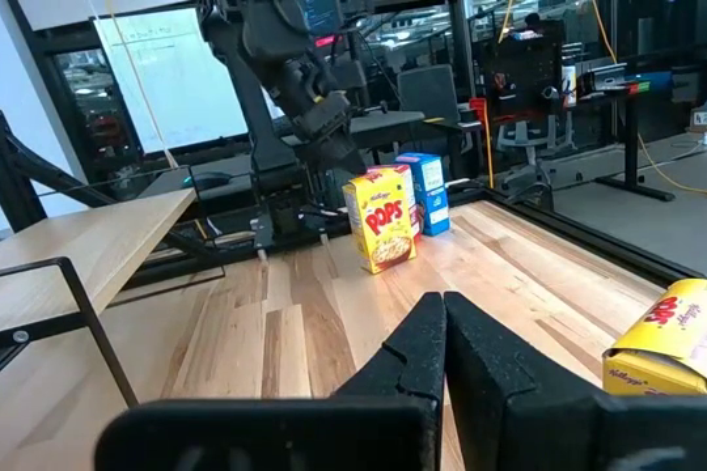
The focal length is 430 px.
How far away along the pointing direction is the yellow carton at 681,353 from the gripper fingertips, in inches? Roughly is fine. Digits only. 2
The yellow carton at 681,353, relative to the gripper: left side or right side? right
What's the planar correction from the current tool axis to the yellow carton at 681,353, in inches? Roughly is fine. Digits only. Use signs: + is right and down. (4, 2)
